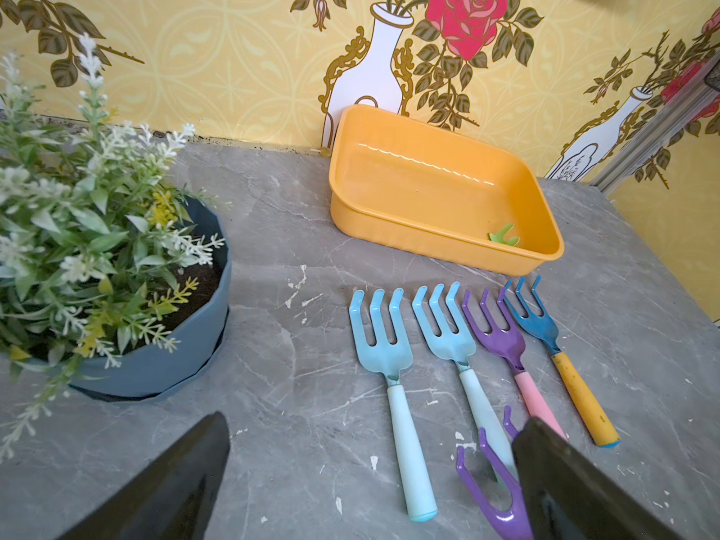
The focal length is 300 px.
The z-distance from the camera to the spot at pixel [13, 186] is five inches.
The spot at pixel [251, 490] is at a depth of ten inches.
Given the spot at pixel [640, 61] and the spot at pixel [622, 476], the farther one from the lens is the spot at pixel [640, 61].
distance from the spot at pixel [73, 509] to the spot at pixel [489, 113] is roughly twenty-eight inches
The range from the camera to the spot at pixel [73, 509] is nine inches.
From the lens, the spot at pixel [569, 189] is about twenty-seven inches away.
